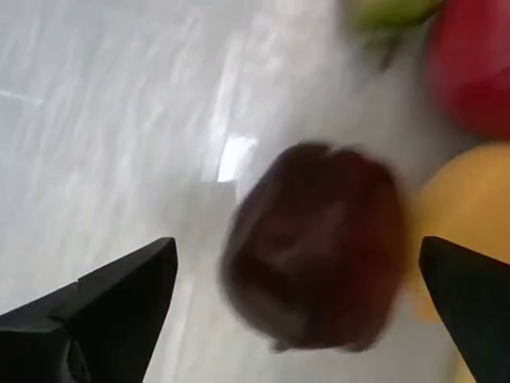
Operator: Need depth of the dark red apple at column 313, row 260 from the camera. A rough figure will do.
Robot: about 10 cm
